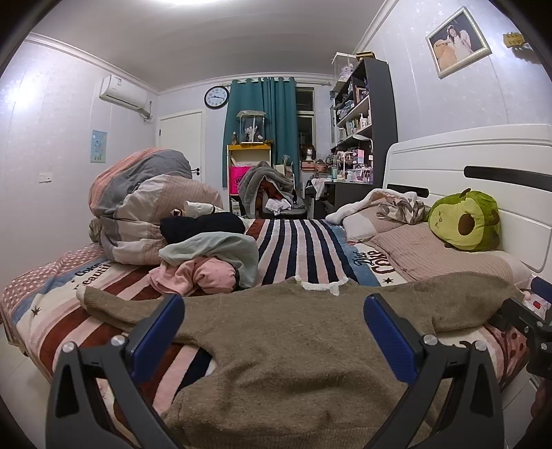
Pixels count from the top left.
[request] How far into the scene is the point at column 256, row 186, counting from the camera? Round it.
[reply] Approximately 211cm.
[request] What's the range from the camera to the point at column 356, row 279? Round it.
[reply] Approximately 62cm.
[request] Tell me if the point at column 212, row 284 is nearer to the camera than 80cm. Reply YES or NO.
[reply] YES.
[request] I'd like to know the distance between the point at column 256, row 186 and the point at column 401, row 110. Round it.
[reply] Approximately 157cm.
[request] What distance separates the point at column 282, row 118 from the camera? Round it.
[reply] Approximately 277cm.
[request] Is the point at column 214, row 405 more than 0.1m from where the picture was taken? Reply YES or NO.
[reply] YES.
